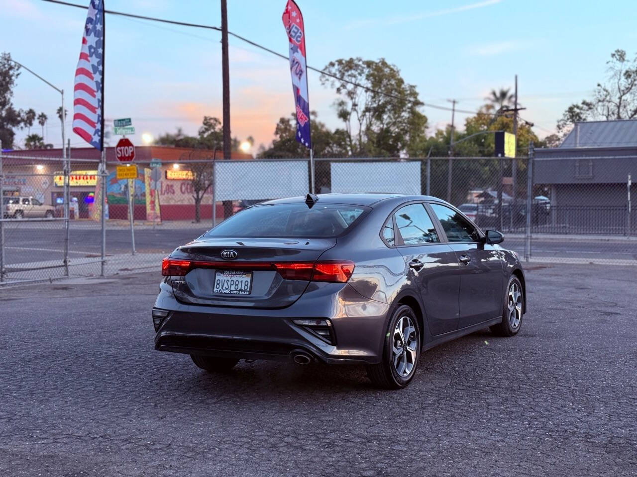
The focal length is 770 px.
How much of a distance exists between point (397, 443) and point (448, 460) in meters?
0.39

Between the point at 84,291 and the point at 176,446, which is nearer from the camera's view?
the point at 176,446

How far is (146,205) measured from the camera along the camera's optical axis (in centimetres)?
4338

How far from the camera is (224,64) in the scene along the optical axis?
74.5 feet

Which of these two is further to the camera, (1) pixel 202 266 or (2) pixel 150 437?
(1) pixel 202 266

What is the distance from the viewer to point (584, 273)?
49.2 feet

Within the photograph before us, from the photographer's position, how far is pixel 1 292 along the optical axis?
12.4m

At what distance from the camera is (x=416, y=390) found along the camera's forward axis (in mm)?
5832

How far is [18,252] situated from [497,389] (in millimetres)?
13332

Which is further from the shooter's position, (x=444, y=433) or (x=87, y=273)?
(x=87, y=273)

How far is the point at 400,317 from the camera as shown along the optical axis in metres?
5.79

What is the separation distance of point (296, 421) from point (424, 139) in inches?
2686

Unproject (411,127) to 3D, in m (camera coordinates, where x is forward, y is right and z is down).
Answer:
(65.50, 7.92, -9.45)

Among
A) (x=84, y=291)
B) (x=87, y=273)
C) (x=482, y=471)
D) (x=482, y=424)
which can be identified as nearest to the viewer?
(x=482, y=471)

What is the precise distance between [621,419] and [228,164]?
12.2 meters

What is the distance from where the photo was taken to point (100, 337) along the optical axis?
8.11 m

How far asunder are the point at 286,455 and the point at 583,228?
18.9 metres

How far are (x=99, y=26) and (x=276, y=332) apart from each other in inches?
464

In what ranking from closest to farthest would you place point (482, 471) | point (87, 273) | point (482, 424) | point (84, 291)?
point (482, 471)
point (482, 424)
point (84, 291)
point (87, 273)

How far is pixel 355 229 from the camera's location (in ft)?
18.9

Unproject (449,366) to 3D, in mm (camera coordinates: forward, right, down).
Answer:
(6664, 1134, 1117)

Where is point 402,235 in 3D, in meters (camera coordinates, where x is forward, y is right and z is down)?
(6.20, 0.68, -0.02)

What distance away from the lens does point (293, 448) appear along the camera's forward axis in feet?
14.6
